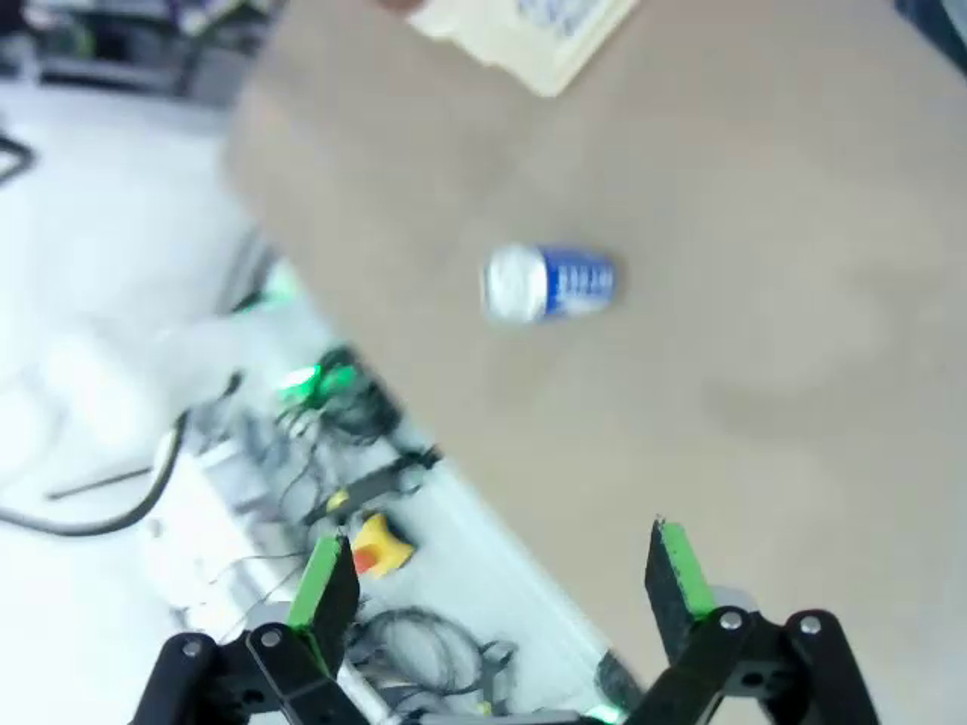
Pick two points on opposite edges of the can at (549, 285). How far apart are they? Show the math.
Actual size ≈ 4.7 cm
Endpoints: (549, 246), (549, 317)
Size in pixels = 317 - 246 = 71 px
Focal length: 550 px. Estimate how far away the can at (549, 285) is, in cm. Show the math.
Distance = focal length · actual size / size in pixels = 550 · 4.7 / 71 = 36.4 cm
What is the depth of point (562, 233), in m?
0.453
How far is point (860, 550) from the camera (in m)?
0.357
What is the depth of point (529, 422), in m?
0.505
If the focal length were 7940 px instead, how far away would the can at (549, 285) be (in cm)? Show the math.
Distance = focal length · actual size / size in pixels = 7940 · 4.7 / 71 = 525.6 cm
